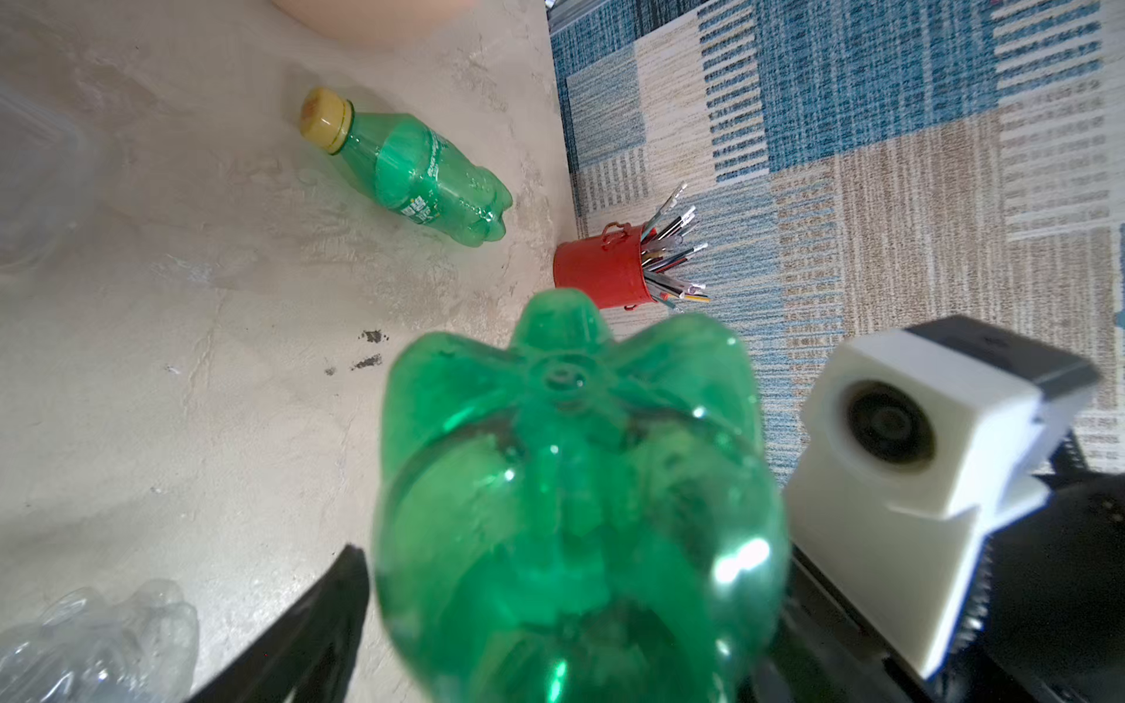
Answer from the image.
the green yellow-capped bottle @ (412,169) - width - 5.8 centimetres
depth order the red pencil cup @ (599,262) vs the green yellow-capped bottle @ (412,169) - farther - The red pencil cup
